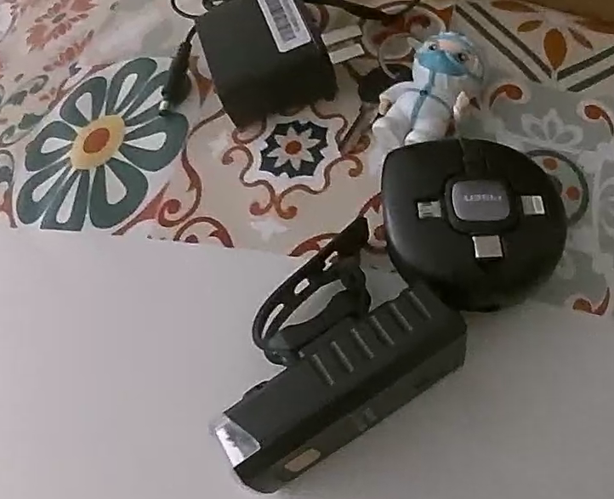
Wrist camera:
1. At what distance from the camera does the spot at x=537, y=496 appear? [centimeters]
About 12.7 centimeters
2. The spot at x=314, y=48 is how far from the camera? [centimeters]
About 17.8 centimeters
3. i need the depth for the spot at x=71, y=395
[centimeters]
About 17.1 centimeters
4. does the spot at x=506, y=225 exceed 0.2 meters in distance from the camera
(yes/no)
No
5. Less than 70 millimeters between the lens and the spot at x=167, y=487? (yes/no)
No
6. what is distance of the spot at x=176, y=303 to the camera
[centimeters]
About 17.6 centimeters
